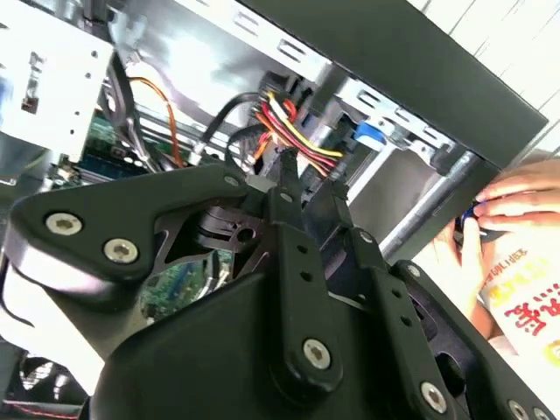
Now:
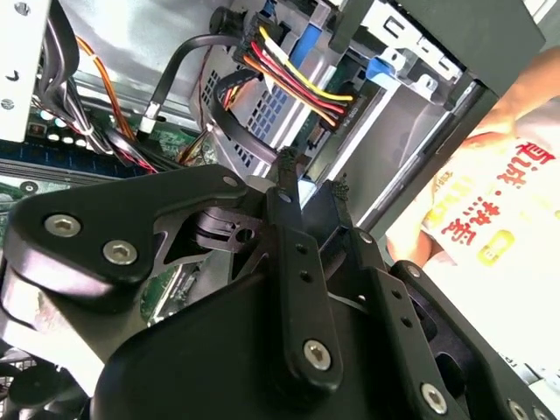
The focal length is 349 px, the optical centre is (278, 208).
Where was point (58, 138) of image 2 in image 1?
[131, 161]
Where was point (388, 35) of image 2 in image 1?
[364, 105]
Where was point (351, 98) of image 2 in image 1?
[340, 154]
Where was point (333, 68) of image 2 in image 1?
[329, 129]
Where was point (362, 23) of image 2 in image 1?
[336, 94]
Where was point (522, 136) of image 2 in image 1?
out of view
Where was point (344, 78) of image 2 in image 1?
[339, 137]
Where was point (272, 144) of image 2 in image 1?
hidden
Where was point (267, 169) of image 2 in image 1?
hidden
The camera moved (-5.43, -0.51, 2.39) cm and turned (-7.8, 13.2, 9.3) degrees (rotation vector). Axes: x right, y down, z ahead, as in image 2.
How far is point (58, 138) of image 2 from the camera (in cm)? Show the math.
Match in image 1: (131, 161)
Lens distortion: small
Corrected for the turn = (131, 161) rotated by (7.8, -13.2, -9.3) degrees = (7, 137)
Parallax in x = 7 − 58 = -51 px
Pixels from centre = 7 − 278 = -271 px
Depth = (focal length × move right − pixels from centre × move ahead) ÷ parallax = (349 × (-5.43) − (-271) × 2.39) ÷ (-51) = (-1895.07 − (-647.69)) ÷ (-51) = -1247.38 ÷ (-51) = 24.5 cm
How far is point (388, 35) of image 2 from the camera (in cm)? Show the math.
Match in image 1: (364, 105)
Lens distortion: small
Corrected for the turn = (364, 105) rotated by (7.8, -13.2, -9.3) degrees = (262, 48)
Parallax in x = 262 − 388 = -126 px
Pixels from centre = 262 − 278 = -16 px
Depth = (focal length × move right − pixels from centre × move ahead) ÷ parallax = (349 × (-5.43) − (-16) × 2.39) ÷ (-126) = (-1895.07 − (-38.24)) ÷ (-126) = -1856.83 ÷ (-126) = 14.7 cm
